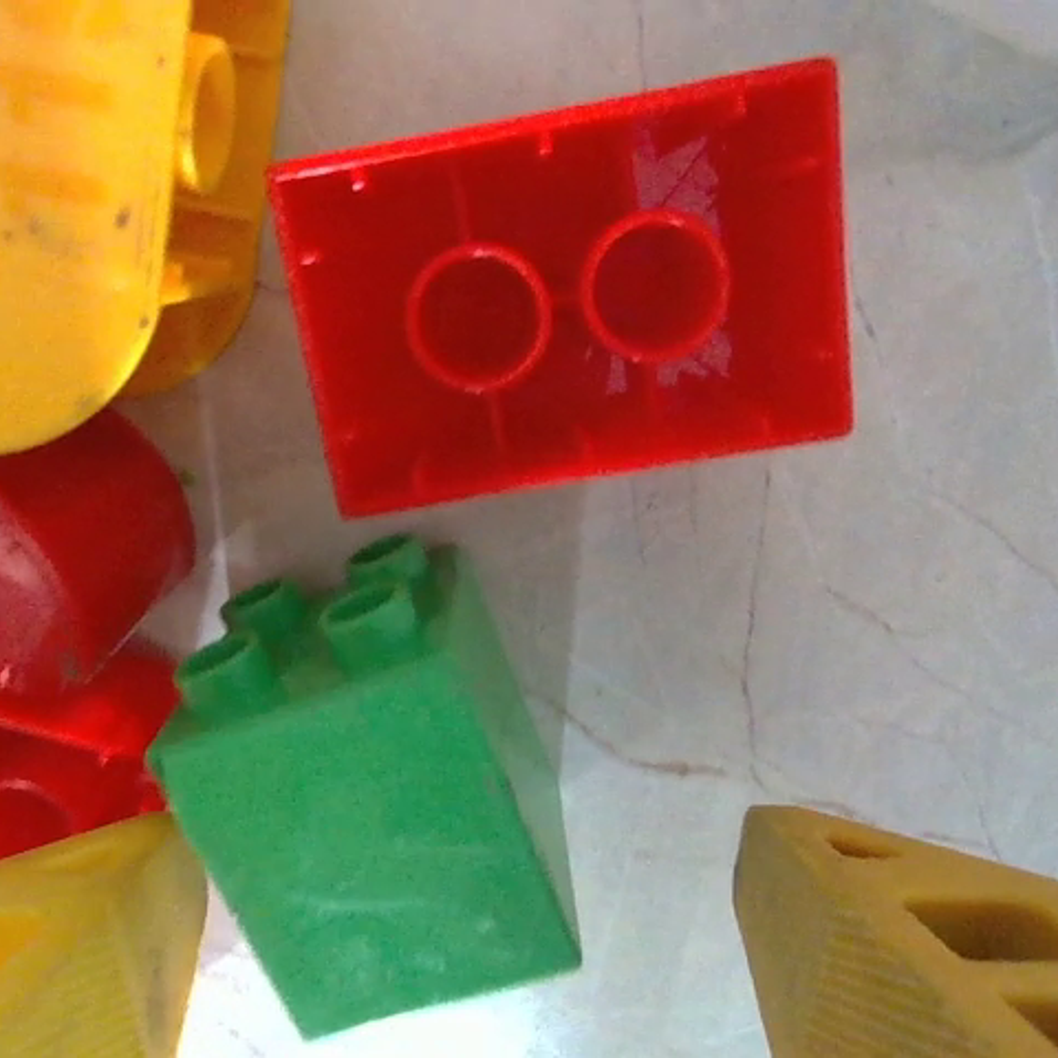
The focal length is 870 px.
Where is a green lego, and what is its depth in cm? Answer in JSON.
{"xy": [366, 796], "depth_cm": 8.1}
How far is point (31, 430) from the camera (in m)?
0.072
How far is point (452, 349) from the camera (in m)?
0.078
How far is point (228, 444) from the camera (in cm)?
10.4
